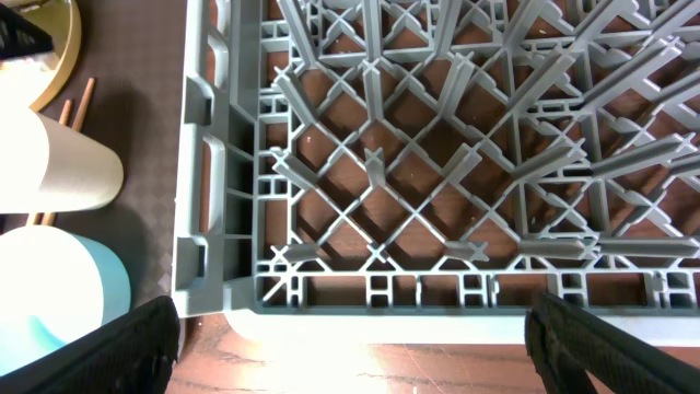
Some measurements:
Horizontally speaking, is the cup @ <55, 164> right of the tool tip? no
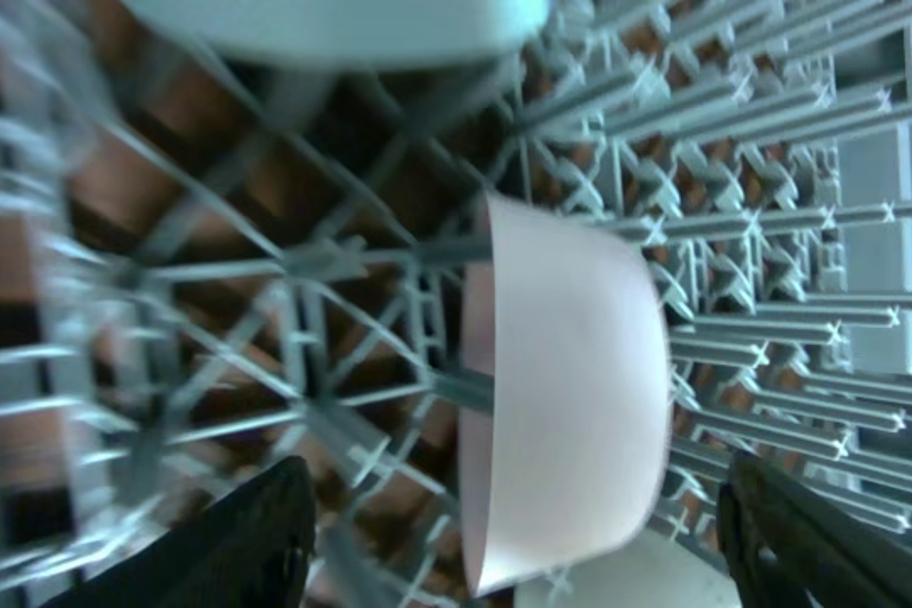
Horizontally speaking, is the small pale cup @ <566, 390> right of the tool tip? yes
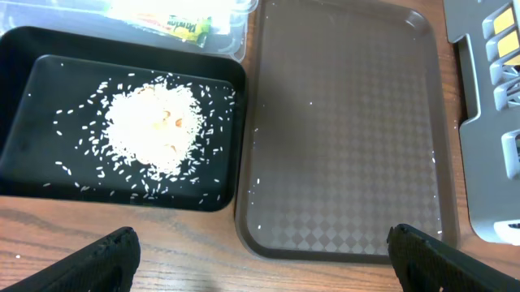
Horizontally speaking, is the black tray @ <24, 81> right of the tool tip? no
